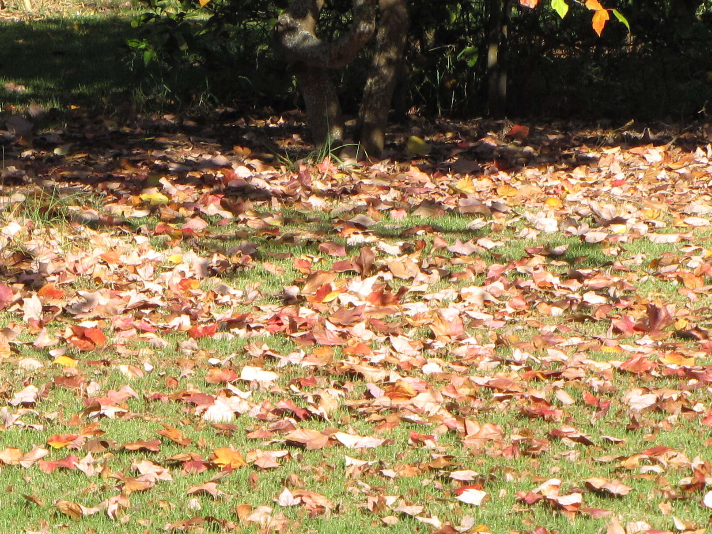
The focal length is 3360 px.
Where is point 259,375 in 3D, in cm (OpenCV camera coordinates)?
(-38, 43, 1321)

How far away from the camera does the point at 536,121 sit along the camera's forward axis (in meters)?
25.2

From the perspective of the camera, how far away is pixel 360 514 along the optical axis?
34.9ft

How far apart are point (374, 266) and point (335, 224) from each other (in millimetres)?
2057

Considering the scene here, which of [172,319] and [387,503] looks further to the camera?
[172,319]

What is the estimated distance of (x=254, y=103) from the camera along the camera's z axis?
25781 mm

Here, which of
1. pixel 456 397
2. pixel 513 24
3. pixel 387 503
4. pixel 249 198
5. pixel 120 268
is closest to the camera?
pixel 387 503

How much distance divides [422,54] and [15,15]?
13.7 metres

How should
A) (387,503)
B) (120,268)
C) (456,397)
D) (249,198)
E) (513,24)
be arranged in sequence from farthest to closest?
(513,24), (249,198), (120,268), (456,397), (387,503)

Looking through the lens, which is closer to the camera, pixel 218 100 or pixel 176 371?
pixel 176 371

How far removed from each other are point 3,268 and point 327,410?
4240 mm

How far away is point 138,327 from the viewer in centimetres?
1464

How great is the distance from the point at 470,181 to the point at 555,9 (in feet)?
28.6

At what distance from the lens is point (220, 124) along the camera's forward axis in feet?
81.4

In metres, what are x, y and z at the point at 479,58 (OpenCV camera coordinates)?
(0.92, -1.55, 25.01)

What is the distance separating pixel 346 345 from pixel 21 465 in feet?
9.08

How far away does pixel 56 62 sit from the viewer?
30.2 meters

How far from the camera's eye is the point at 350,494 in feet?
35.9

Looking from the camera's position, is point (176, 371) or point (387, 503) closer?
point (387, 503)

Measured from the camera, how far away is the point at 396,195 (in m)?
20.0

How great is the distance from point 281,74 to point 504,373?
40.1ft

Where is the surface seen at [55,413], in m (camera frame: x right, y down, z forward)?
(-1.12, 0.55, 12.55)

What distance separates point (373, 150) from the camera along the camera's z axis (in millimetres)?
21848
